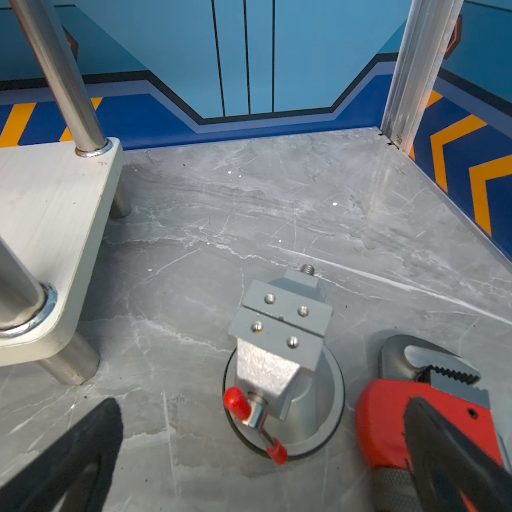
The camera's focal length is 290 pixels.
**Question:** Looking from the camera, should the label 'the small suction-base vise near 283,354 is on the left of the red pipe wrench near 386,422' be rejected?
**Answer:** No

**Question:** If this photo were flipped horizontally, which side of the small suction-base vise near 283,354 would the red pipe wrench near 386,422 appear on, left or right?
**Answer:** Left

